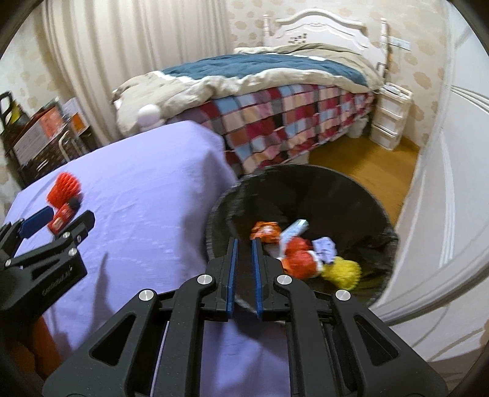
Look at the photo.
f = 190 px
Prompt: What is the 3D position of the orange crinkled wrapper relative to the camera, given as x, y, z in millimetres with axes x right, y down, z forward?
Response: 35, 60, 316

